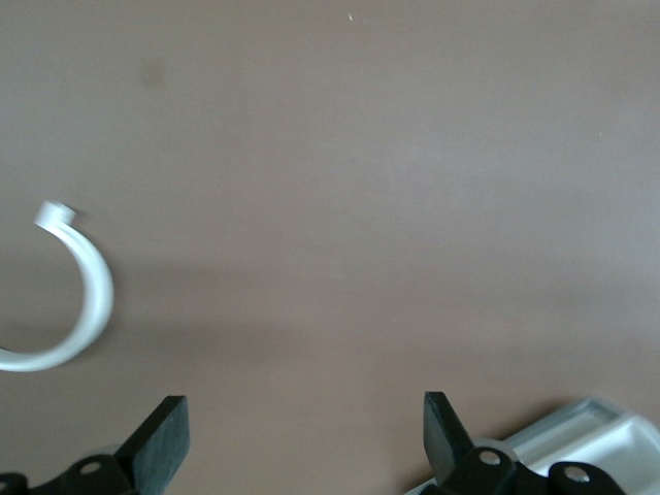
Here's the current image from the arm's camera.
Compute the depth of the surface at [429, 278] in camera coordinates. Answer in metres. Round it. Leave out the unit. -> 0.47
How far would I have to move to get from the surface at [429, 278] to the surface at [96, 76] in a straight line in metres? Round it. Leave out the unit. -> 0.42
Is the surface at [4, 241] out past 0.8 m from the camera? -> no
For the log: distance between the surface at [153, 479] and the surface at [4, 241] in metres? Round it. Leave out the unit. -> 0.41
